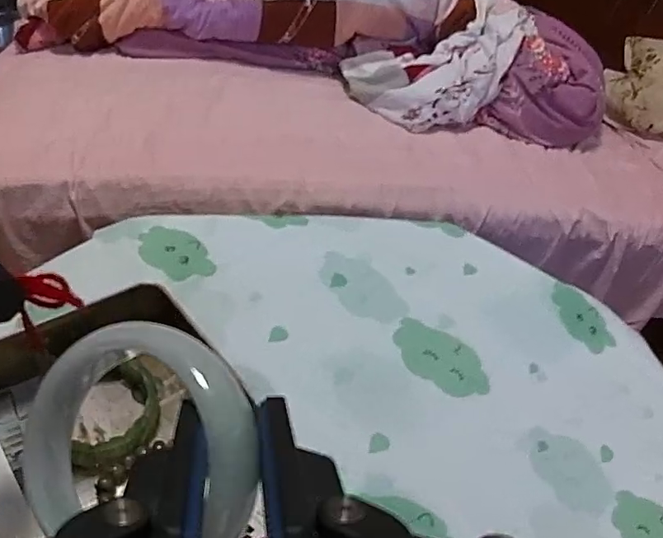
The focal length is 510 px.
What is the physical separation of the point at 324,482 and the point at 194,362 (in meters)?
0.05

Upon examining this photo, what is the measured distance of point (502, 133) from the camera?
100.8cm

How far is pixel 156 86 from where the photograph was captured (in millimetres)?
899

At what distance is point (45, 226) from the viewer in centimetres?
64.4

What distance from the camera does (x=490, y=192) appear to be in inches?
32.21

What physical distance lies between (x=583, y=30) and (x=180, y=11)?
1594 millimetres

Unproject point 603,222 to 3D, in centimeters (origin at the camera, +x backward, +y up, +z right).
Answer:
(-86.7, 8.9, 52.7)

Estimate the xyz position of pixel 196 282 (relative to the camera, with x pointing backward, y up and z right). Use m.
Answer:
(-0.320, -0.009, -0.087)

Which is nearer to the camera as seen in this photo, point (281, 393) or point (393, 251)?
point (281, 393)

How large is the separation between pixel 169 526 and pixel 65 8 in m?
1.25

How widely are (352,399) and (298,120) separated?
680 millimetres

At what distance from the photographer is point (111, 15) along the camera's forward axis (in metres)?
0.96

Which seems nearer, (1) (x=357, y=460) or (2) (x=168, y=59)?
(1) (x=357, y=460)

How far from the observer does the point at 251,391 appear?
0.27 meters

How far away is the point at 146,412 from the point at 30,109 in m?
0.82

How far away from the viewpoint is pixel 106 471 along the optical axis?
0.697 feet

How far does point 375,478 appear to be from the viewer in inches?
9.78

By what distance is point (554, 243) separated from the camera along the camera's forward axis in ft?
2.78

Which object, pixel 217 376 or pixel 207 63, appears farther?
pixel 207 63

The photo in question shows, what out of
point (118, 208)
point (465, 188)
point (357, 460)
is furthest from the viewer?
point (465, 188)

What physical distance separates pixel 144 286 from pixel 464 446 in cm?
20.0

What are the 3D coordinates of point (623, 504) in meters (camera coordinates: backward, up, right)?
(-0.250, -0.138, 0.189)

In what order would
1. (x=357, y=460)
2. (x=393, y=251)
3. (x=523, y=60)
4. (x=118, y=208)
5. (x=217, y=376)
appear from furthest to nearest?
(x=523, y=60), (x=118, y=208), (x=393, y=251), (x=357, y=460), (x=217, y=376)
